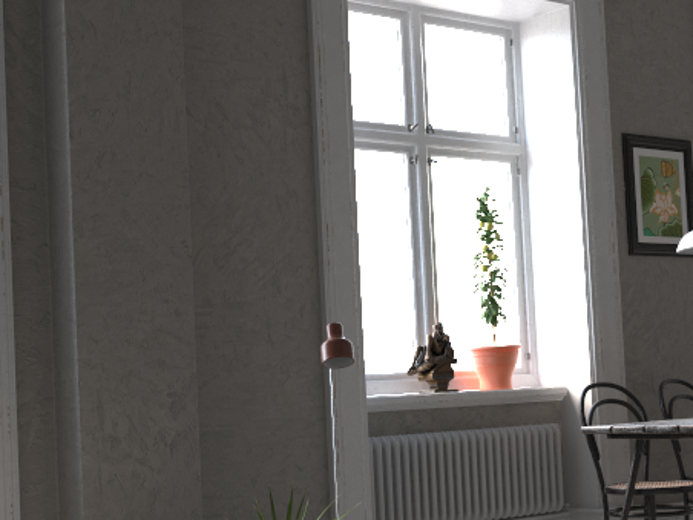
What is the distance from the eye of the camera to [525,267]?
682cm

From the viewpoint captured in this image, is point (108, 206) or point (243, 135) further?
point (243, 135)

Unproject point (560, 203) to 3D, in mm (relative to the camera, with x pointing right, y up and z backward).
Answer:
(1057, 280, -6673)

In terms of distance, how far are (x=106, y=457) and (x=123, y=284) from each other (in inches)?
24.2

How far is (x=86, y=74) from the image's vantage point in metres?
4.89

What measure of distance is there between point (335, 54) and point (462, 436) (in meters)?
1.80

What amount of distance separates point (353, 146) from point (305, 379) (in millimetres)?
1013

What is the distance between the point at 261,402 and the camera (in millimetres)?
5394

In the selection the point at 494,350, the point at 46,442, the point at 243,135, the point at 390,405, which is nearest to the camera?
the point at 46,442

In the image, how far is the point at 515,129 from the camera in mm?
6884

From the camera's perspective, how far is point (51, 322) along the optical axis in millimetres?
4923

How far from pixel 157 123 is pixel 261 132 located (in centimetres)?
61

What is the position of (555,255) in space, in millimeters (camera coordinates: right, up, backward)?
(1038, 23, -6693)

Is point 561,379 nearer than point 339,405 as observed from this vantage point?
No

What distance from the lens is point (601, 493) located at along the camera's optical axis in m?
6.08

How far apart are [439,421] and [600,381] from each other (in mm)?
868

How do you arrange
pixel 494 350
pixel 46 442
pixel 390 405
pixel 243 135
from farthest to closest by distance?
pixel 494 350, pixel 390 405, pixel 243 135, pixel 46 442

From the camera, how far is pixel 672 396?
681cm

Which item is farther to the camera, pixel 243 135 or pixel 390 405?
pixel 390 405

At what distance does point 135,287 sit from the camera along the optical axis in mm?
4911

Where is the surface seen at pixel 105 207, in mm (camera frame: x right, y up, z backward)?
(-852, 182, -4876)

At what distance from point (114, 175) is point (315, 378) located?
1230 mm

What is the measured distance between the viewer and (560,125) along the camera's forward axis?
21.9 ft
